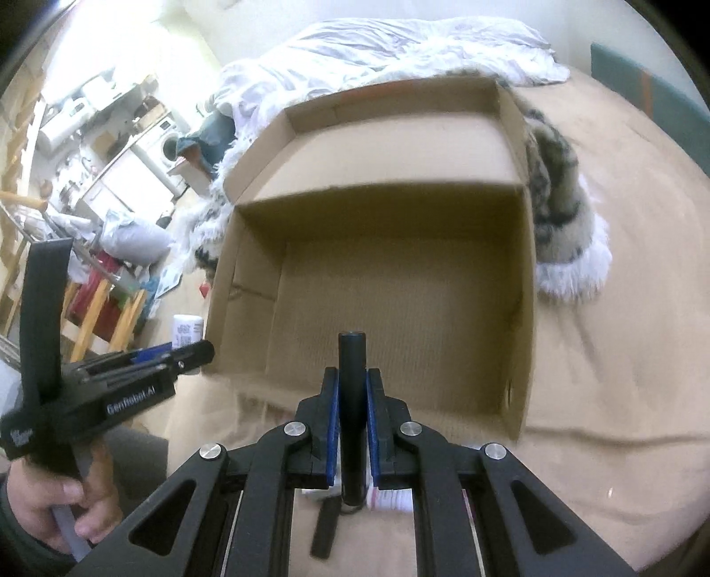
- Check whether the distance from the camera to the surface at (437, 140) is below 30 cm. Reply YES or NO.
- YES.
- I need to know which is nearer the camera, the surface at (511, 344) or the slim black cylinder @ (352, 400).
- The slim black cylinder @ (352, 400) is nearer the lens.
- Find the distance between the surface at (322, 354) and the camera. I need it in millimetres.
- Approximately 301 mm.
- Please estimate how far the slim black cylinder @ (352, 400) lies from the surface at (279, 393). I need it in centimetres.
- I get 14.6 cm.
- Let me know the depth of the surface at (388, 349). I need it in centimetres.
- Around 27.5 cm.
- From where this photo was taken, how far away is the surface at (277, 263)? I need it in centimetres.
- It's 33.9 cm away.
